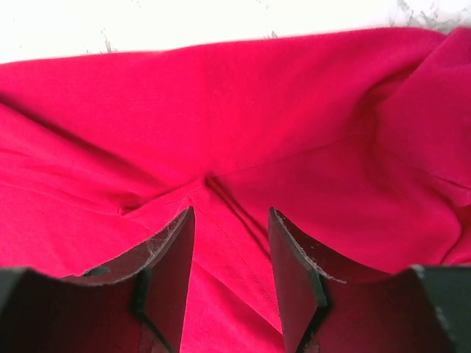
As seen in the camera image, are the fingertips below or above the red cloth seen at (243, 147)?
below
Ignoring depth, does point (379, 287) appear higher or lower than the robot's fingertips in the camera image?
lower
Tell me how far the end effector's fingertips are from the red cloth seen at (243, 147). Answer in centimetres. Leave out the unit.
3.8
